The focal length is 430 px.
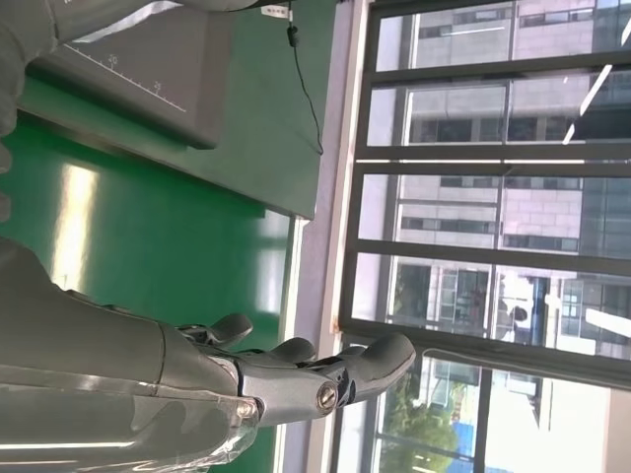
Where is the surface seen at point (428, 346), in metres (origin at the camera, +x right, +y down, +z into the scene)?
(0.685, 0.672, 2.607)

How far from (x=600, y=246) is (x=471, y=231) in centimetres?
66.3

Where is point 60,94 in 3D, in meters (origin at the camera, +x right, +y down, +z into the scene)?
(-0.210, -0.117, 0.340)

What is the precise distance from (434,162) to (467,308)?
946 millimetres

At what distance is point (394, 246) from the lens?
9.178 feet

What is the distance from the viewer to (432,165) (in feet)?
9.095

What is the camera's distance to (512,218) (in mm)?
2543

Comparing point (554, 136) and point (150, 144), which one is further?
point (554, 136)

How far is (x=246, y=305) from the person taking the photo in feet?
2.274

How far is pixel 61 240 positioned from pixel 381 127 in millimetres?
2763

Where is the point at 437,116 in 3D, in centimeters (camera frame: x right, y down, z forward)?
(79.4, -78.5, 282.0)

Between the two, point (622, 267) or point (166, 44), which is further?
point (622, 267)

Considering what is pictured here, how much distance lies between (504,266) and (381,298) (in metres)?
0.766

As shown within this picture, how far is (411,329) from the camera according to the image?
2.659 metres

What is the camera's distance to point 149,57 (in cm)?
38.0

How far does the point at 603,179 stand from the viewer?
7.818 feet

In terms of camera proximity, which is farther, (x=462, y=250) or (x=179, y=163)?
(x=462, y=250)

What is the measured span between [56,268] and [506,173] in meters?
2.624

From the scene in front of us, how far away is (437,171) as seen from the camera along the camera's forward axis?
9.060ft

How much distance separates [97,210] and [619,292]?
8.542 ft

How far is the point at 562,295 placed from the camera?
7.792 ft
